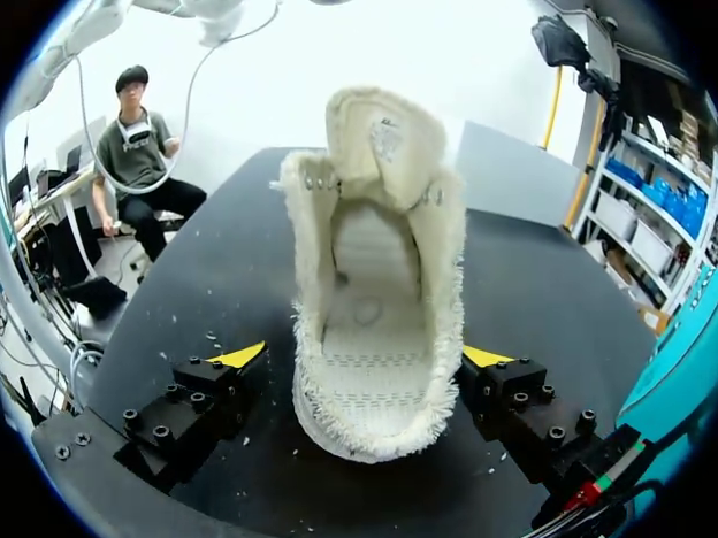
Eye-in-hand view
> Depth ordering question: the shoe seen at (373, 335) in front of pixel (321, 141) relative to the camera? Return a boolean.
true
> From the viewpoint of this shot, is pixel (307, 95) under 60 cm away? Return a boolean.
false
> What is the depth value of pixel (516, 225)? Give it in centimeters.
Looks like 34.2 cm.
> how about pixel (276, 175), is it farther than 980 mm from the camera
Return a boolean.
false
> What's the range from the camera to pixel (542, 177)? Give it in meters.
I'd estimate 0.321 m.
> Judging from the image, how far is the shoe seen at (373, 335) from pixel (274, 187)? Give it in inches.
Estimated: 10.8 in.
